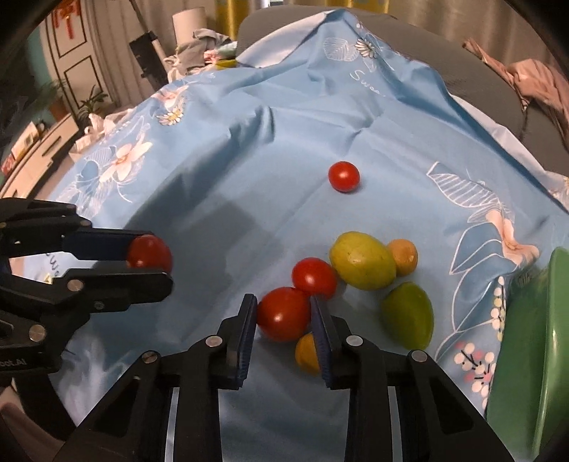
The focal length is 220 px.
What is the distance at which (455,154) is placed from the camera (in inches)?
9.03

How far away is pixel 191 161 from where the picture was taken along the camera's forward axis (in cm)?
17.1

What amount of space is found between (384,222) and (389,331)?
0.297ft

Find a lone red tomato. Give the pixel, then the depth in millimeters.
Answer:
(344,176), 174 millimeters

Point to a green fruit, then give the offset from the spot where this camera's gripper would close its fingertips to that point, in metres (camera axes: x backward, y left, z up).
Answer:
(408,314), offset (0.024, -0.070, -0.004)

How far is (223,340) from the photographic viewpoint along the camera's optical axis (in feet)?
0.26

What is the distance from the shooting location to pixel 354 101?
0.23 m

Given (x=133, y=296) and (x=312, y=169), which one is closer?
(x=133, y=296)

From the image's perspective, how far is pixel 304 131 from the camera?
0.21m

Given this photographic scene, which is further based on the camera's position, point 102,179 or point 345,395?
point 102,179

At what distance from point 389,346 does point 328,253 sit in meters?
0.08

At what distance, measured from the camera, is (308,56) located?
33.4 cm

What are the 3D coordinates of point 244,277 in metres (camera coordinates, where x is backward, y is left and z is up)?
(-0.147, 0.027, -0.023)

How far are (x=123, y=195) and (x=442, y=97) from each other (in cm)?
54.5

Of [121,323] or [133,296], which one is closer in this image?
[133,296]

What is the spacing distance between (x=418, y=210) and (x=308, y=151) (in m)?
0.13

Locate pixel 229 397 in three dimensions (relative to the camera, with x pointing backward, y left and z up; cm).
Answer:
(-10.1, 3.1, -8.9)

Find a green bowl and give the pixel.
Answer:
(533, 341)

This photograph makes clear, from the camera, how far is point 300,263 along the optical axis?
13.5 cm

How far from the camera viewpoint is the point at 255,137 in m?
0.21

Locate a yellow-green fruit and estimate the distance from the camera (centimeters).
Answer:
[362,265], 12.3 centimeters
